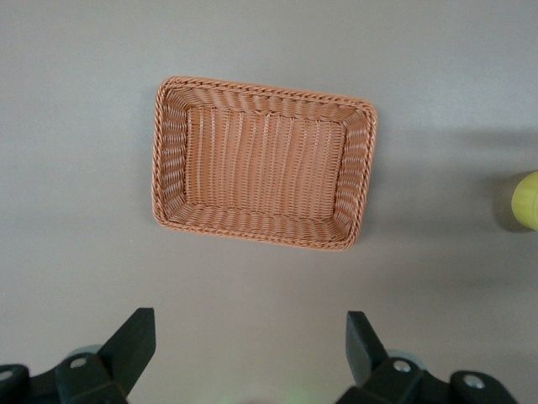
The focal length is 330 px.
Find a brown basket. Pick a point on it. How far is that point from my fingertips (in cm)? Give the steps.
Where the fingertips would meet: pixel (251, 328), depth ≈ 16.4 cm
Brown basket: pixel (261, 163), depth ≈ 57.4 cm
Ahead = object depth − fingertip depth = 57.4 − 16.4 = 41.0 cm
Right of the fingertips ≈ -0.8 cm
Down from the fingertips ≈ -13.6 cm
Total distance = √(ahead² + right² + down²) = √(41.0² + (-0.8)² + (-13.6)²) = 43.2 cm
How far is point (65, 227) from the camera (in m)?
0.614
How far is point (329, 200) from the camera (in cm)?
58.4
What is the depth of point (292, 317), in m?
0.636
